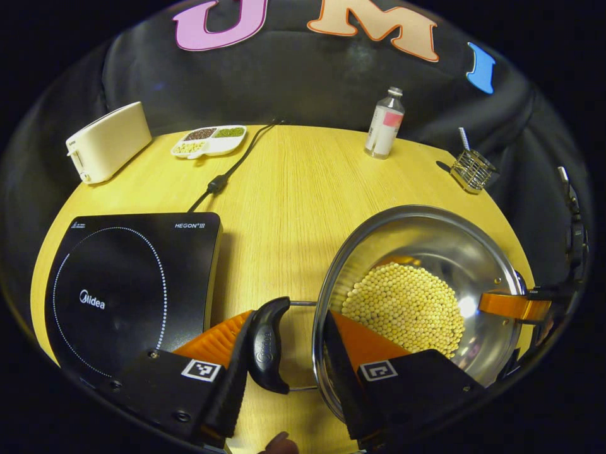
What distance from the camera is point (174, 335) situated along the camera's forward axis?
10.9cm

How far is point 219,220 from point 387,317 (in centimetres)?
19.7

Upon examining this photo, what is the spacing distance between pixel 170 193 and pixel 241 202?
0.132 meters

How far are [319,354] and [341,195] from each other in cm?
24.6

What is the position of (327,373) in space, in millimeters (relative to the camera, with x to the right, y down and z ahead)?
(17, 101, 92)

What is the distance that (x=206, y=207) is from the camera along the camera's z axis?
0.260m

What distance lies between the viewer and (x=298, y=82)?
379 millimetres

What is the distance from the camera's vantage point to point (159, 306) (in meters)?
0.121

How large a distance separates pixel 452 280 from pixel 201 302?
26.9 cm

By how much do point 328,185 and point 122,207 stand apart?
1.194 feet

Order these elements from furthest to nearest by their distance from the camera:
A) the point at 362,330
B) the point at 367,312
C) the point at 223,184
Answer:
the point at 223,184, the point at 367,312, the point at 362,330

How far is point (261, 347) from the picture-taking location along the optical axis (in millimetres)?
93

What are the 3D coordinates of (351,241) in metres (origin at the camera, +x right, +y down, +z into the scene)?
(0.036, 0.012, 0.145)

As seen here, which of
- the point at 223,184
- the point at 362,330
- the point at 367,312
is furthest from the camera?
the point at 223,184

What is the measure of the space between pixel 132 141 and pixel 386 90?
0.659m

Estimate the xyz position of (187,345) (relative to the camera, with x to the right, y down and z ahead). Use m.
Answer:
(-0.061, 0.073, 0.078)

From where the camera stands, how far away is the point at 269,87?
39.2 centimetres

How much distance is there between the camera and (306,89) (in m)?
0.398

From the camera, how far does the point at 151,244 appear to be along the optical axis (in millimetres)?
157

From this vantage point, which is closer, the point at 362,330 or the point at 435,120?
the point at 362,330

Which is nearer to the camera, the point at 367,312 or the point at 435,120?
the point at 367,312

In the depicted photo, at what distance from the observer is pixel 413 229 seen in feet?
0.596
